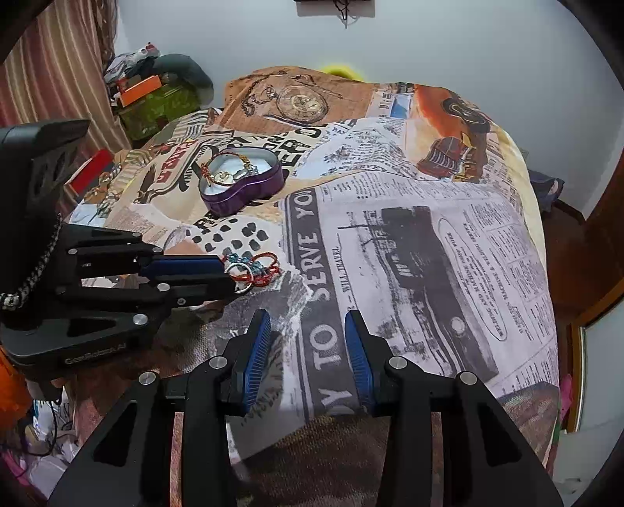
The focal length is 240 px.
Q1. Guess how far the surface at column 296, row 451 is from the lens. No need to be exact.
A1. around 8 centimeters

Q2. Let me know whether the surface at column 342, row 139 is farther from the camera than 25 centimeters. (Y/N)
A2. Y

Q3. please estimate depth for the surface at column 370, row 132
No need to be exact.
A3. around 33 centimeters

